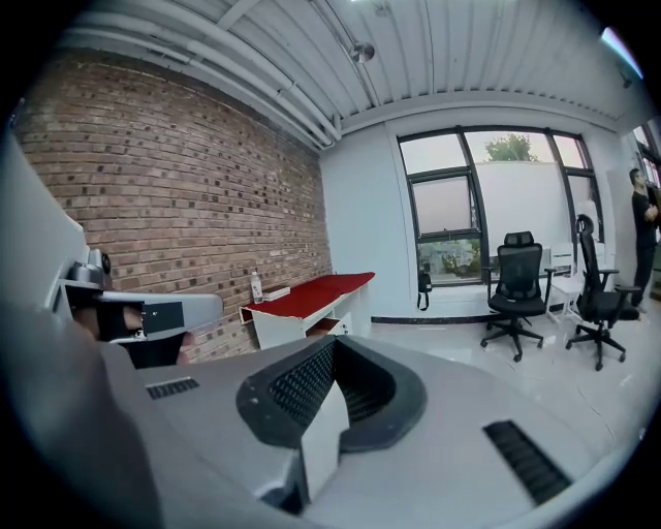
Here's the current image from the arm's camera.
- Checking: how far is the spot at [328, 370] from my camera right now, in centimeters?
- About 8.7 cm from the camera.
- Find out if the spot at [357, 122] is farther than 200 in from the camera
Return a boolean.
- False
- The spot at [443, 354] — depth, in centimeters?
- Roughly 113.7 cm from the viewpoint.
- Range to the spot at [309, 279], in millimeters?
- About 1777 mm.
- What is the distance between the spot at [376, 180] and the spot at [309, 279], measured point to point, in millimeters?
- Roughly 1510 mm.
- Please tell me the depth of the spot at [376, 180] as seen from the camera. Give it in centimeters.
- It's 186.3 cm away.
